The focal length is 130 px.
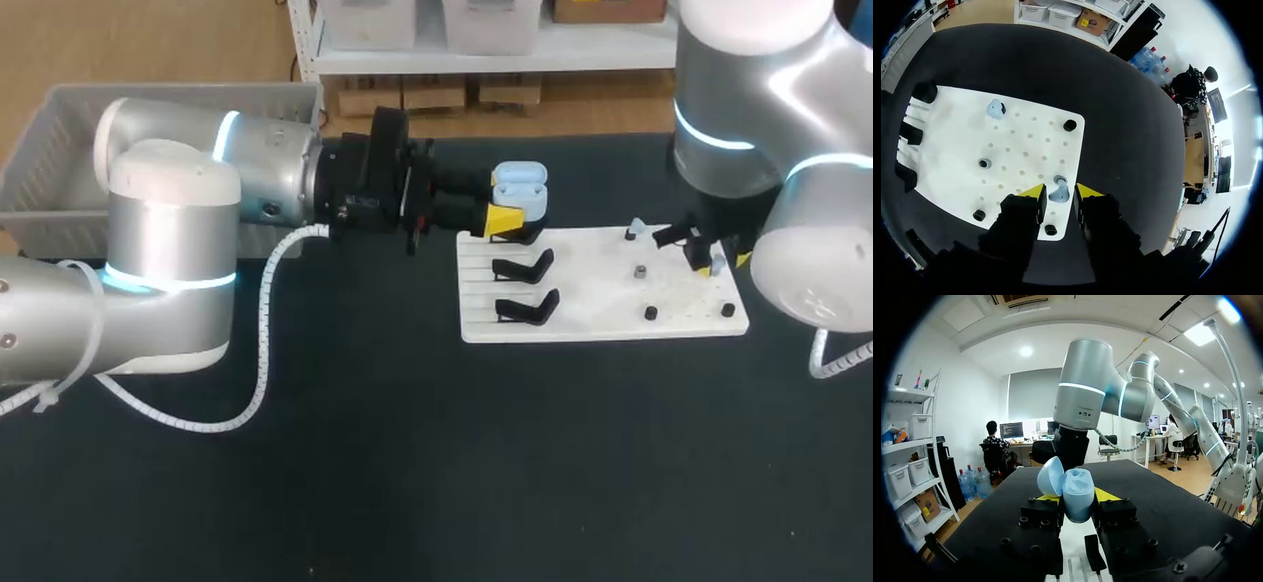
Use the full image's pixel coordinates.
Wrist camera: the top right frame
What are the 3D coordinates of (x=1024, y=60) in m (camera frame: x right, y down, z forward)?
(-0.059, -0.118, 0.154)

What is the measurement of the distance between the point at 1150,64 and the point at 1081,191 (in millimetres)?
1912

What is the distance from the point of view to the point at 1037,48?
0.537ft

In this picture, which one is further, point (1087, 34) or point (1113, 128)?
point (1087, 34)

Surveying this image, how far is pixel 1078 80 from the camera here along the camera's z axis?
0.171 metres

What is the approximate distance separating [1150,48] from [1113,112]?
183.1 cm

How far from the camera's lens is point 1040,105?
0.462 feet

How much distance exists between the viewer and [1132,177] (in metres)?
0.168

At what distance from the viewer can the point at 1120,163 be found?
16.6cm

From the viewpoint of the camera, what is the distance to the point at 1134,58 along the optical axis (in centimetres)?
125.7

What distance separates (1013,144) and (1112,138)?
12.9cm

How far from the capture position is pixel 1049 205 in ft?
0.402

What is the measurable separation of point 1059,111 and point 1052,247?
175 mm

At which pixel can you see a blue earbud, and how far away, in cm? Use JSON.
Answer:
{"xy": [1059, 193], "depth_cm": 9.6}

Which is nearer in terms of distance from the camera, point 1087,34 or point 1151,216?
point 1151,216

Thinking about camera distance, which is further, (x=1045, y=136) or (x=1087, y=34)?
(x=1087, y=34)

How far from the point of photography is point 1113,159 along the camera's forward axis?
0.163m

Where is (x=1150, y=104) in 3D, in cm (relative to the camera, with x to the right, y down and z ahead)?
(17.9, -7.4, 21.4)
